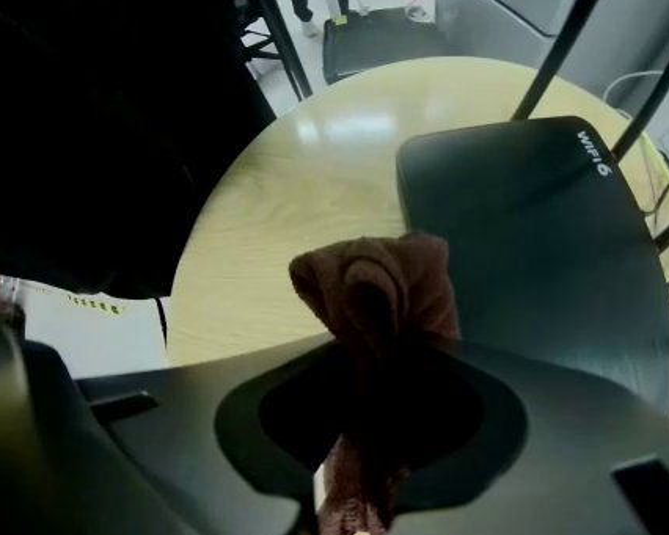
depth of the surface at 222,330
~7.9in
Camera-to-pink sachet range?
no pink sachet in view
Is the surface at 192,303 farther from the camera than the surface at 537,171? Answer yes or no.
yes
The reddish cloth — depth?
~3.7in
Where in the image do you see a router, and how far from the camera (in inches)?
547,243, 4.1in
